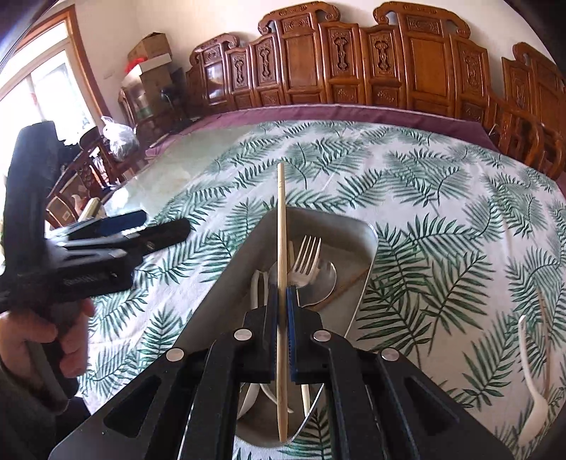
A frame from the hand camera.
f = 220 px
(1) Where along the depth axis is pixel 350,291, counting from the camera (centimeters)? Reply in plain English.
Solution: Measured from the camera, pixel 350,291 is 20.7 centimeters away.
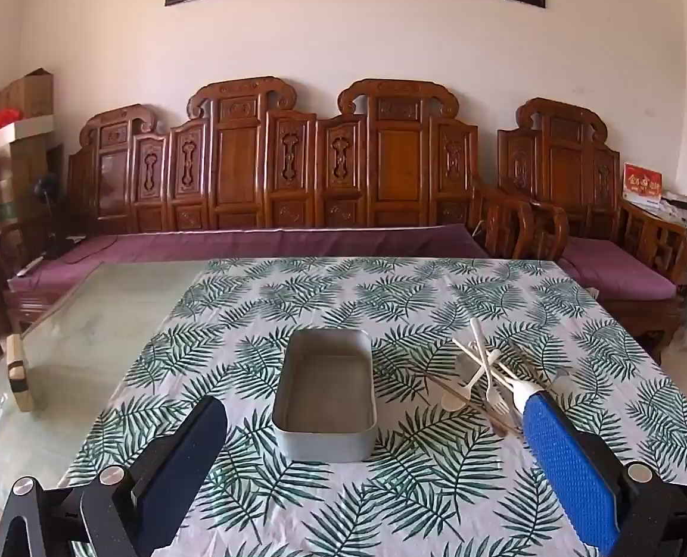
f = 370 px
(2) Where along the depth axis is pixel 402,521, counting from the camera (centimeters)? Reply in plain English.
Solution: Measured from the camera, pixel 402,521 is 31.5 centimeters away.
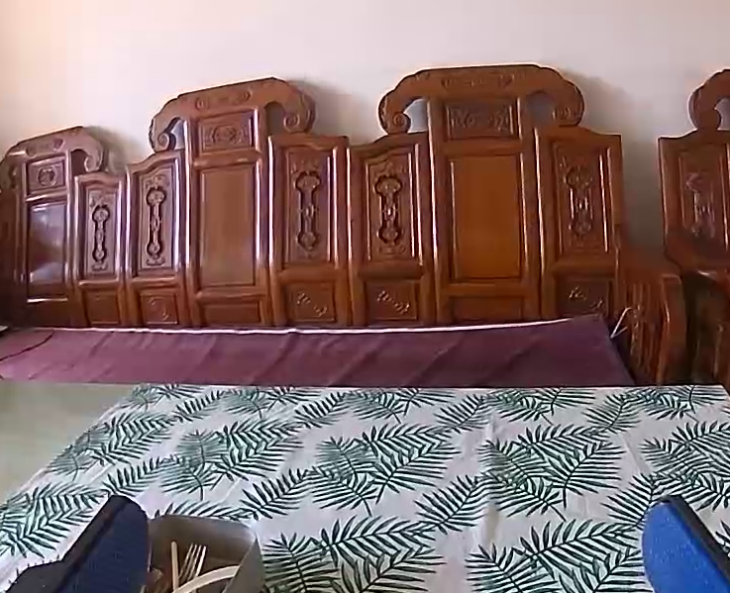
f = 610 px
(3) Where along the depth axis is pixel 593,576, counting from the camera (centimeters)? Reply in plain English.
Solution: Measured from the camera, pixel 593,576 is 48.5 centimeters away.
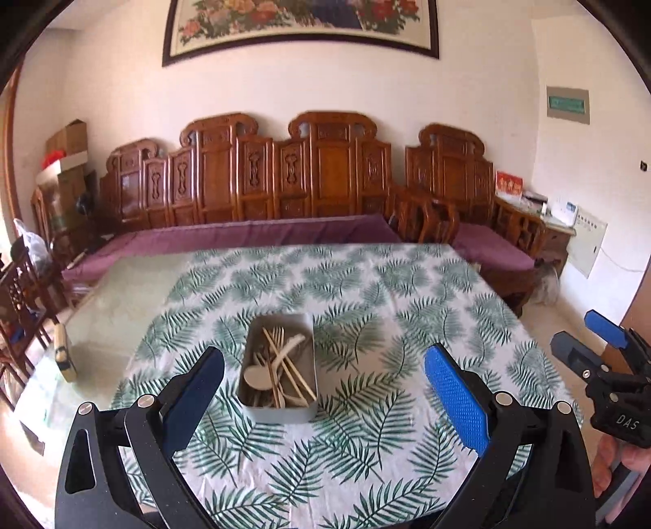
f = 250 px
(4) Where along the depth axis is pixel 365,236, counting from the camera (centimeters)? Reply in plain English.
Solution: Measured from the camera, pixel 365,236 is 120.5 centimeters away.
